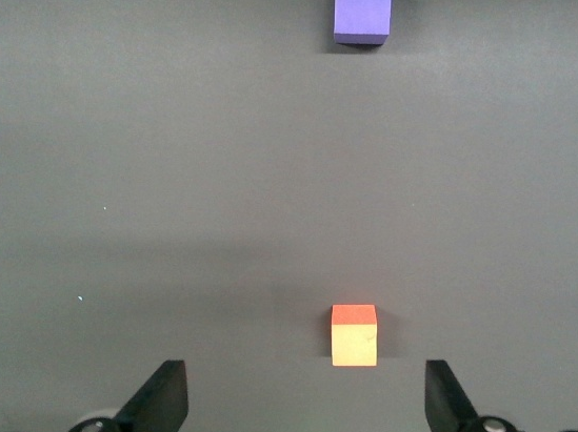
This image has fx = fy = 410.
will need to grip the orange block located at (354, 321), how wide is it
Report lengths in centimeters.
5.8 cm or so.
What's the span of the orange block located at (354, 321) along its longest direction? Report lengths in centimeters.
That's around 8.2 cm.
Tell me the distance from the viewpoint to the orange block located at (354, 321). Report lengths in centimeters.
The depth is 54.7 cm.
